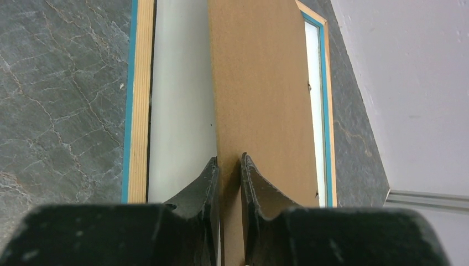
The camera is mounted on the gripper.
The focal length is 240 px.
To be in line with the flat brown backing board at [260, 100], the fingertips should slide 0.9 in to the right.
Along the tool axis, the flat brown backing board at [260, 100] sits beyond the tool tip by 2.5 in.
